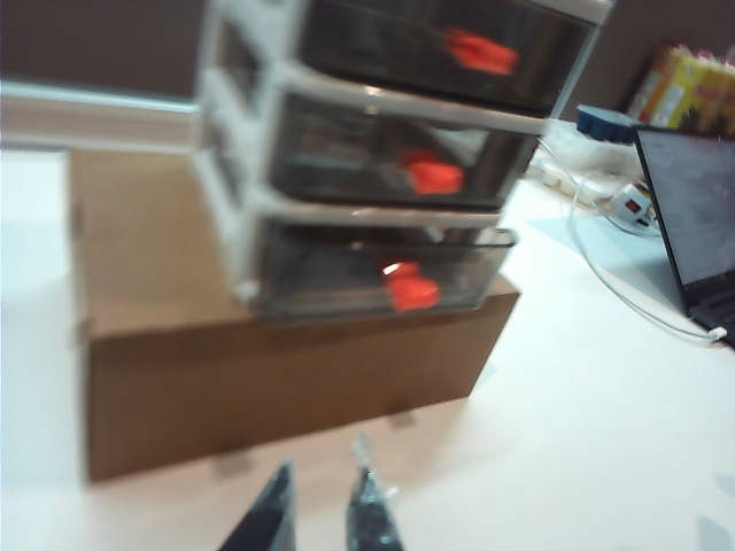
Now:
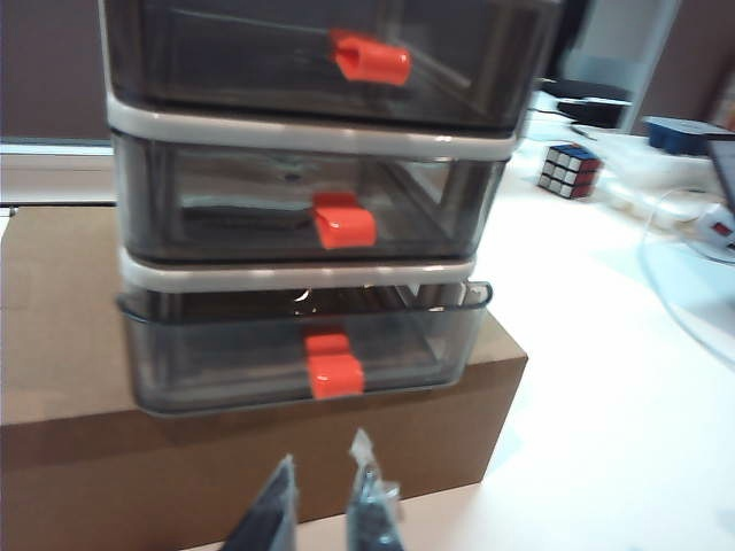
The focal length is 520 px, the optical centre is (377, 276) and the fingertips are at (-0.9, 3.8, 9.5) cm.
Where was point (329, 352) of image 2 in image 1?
[406, 276]
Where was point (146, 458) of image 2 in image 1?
[249, 362]
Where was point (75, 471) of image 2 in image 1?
[194, 371]
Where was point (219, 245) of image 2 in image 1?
[336, 187]
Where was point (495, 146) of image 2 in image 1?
[533, 123]
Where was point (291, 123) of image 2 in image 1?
[413, 95]
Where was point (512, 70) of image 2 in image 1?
[550, 67]
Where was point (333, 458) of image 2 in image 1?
[375, 370]
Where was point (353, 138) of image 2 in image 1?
[451, 109]
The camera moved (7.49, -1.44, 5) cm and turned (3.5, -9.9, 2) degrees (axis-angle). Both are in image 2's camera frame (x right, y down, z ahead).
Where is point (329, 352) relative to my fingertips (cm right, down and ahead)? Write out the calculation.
Same point in image 1: (406, 276)
Lens distortion: small
Corrected for the turn = (406, 276) rotated by (-3.5, 9.9, -2) degrees = (499, 306)
Disparity in x = 499 - 329 = 170 px
Pixels from centre = 499 - 377 = 122 px
Depth = (focal length * move right - pixels from centre * move ahead) / disparity = (520 * 7.49 - 122 * 5) / 170 = (3894.8 - 610) / 170 = 3284.8 / 170 = 19.3 cm
Right of the camera = (x - centre x) * depth / focal length = (329 - 377) * 19.3 / 520 = -1.8 cm
Down from the camera = (y - centre y) * depth / focal length = (352 - 276) * 19.3 / 520 = 2.8 cm
Offset = (right, down, depth) - fingertips = (-1.8, 2.8, 19.3) - (-0.9, 3.8, 9.5) = (-0.9, -1.0, 9.8) cm
Would closing now pinch that exact spot? no
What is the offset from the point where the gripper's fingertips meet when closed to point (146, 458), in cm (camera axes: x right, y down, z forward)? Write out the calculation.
Same point in image 1: (249, 362)
Lens distortion: small
Corrected for the turn = (249, 362) rotated by (-3.5, 9.9, -2) degrees = (344, 395)
Disparity in x = 344 - 146 = 198 px
Pixels from centre = 344 - 377 = -33 px
Depth = (focal length * move right - pixels from centre * move ahead) / disparity = (520 * 7.49 - (-33) * 5) / 198 = (3894.8 - (-165)) / 198 = 4059.8 / 198 = 20.5 cm
Right of the camera = (x - centre x) * depth / focal length = (146 - 377) * 20.5 / 520 = -9.1 cm
Down from the camera = (y - centre y) * depth / focal length = (458 - 276) * 20.5 / 520 = 7.2 cm
Offset = (right, down, depth) - fingertips = (-9.1, 7.2, 20.5) - (-0.9, 3.8, 9.5) = (-8.2, 3.4, 11.0) cm
Would closing now pinch that exact spot? no
